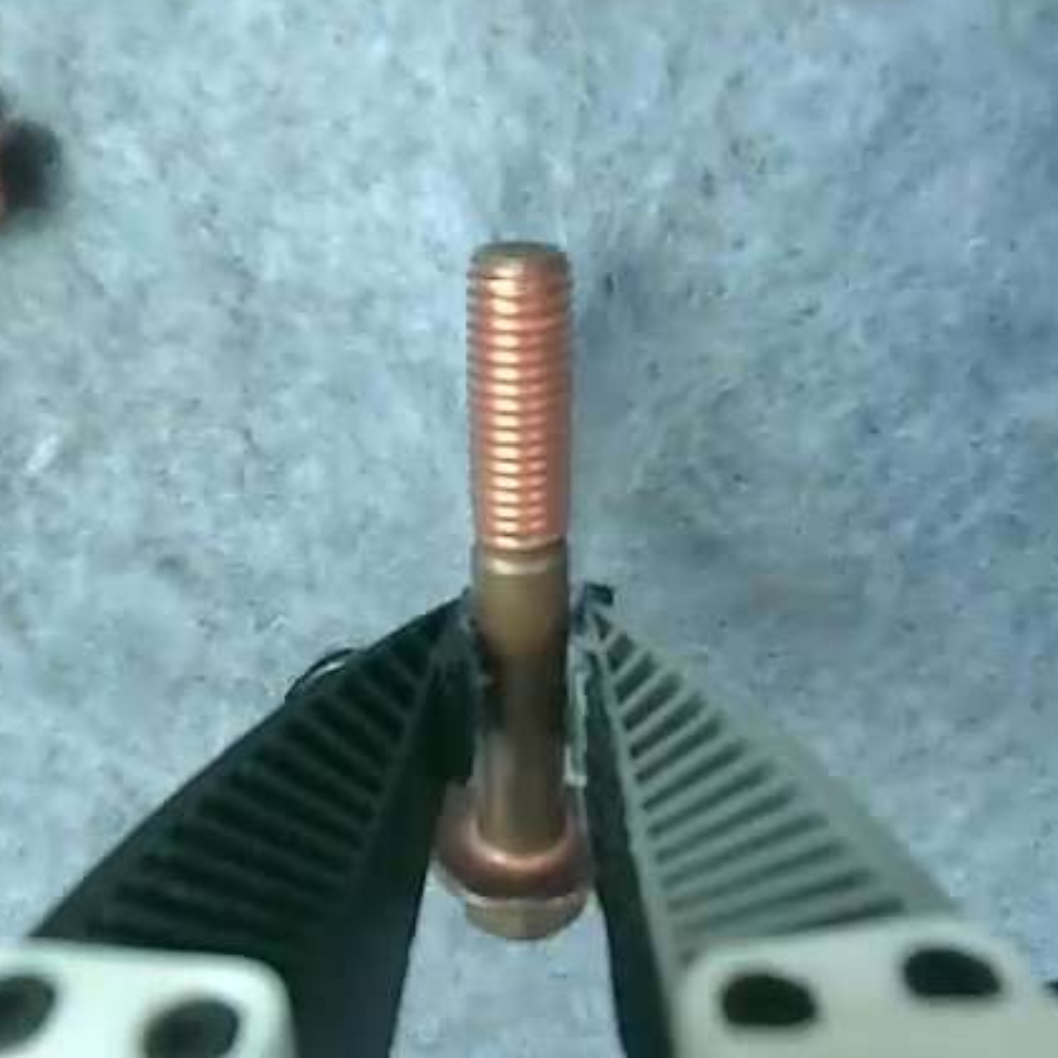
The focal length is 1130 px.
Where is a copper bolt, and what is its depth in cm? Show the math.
Location: (515, 857)
Endpoints: (513, 245), (513, 938)
Span in pixels = 938 - 245 = 693 px
Actual span: about 7.7 cm
Distance from the camera = focal length * actual span / span in pixels = 1130 * 7.7 / 693 = 12.6 cm
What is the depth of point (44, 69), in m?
0.13
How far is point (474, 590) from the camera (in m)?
0.12
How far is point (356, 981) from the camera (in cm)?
8.9
